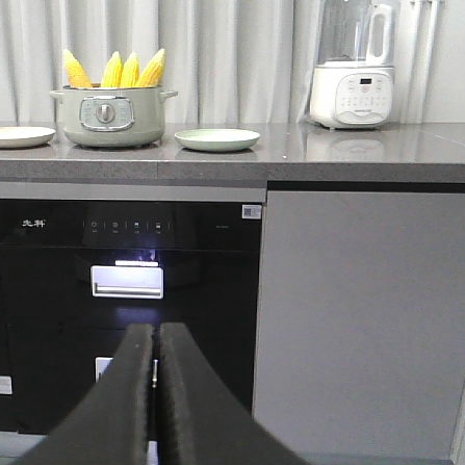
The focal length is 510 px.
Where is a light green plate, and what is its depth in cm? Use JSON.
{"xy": [207, 140], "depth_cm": 110.5}
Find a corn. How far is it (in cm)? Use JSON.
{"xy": [150, 78], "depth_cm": 119.2}
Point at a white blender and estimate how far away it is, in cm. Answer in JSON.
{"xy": [353, 73], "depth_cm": 136.6}
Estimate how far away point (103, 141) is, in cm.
115.0
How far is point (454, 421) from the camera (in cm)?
120.6
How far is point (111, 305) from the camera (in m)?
1.19
